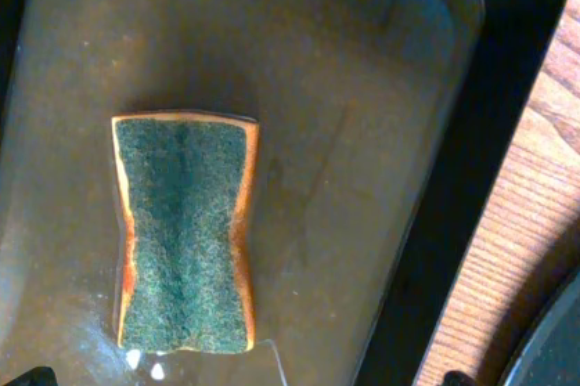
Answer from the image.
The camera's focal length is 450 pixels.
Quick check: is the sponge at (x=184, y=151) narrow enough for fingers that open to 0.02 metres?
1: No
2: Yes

1

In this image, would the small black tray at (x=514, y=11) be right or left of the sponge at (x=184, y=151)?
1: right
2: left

1

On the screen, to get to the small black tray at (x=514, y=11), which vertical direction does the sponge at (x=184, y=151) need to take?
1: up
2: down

1

